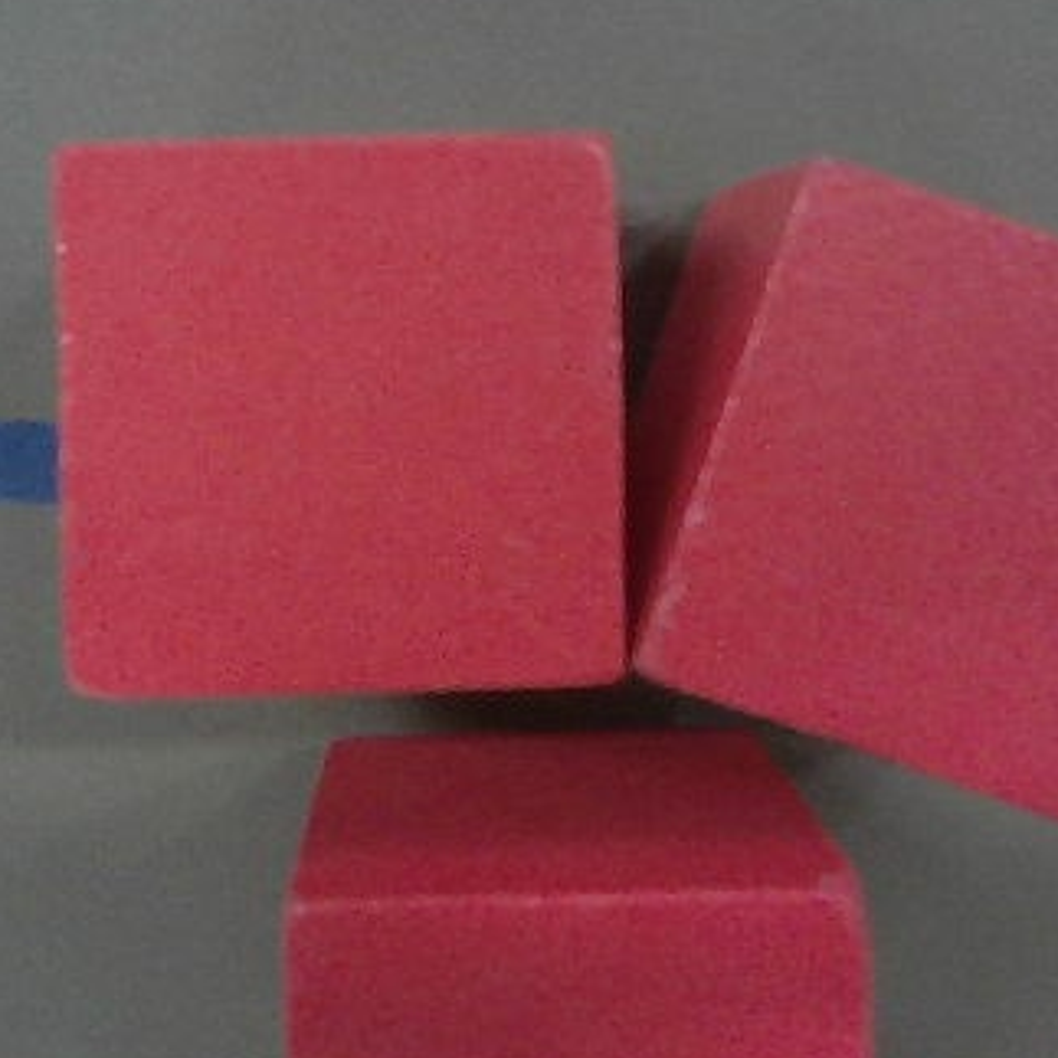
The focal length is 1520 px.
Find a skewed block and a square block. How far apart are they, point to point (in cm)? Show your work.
Skewed block: at (977, 489), depth ≈ 14.0 cm
Square block: at (342, 420), depth ≈ 13.7 cm
Offset across the image ≈ 5.9 cm
Depth offset = 14.0 − 13.7 = 0.3 cm
Total distance = √(offset across the image² + depth offset²) = √(5.9² + 0.3²) = 5.9 cm
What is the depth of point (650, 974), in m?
0.126
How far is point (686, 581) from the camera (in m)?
0.139
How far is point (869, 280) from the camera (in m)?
0.139
